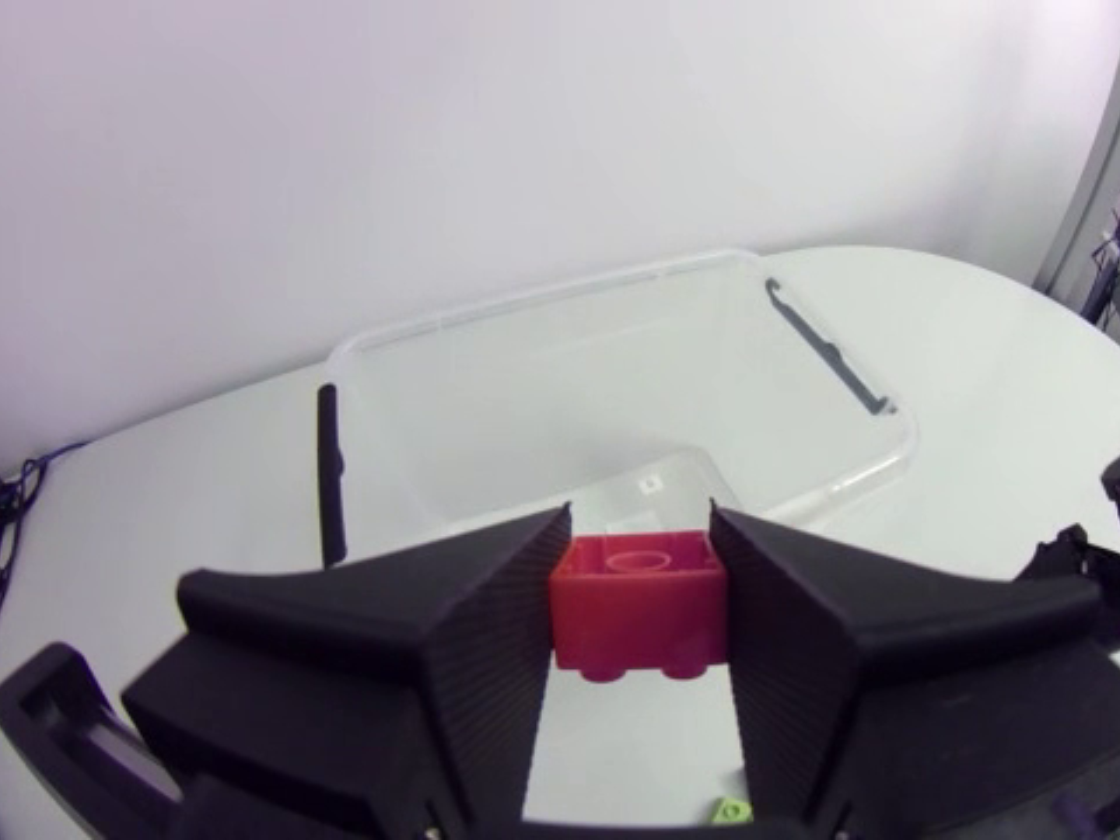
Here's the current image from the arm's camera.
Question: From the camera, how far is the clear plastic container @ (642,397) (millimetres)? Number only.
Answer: 367

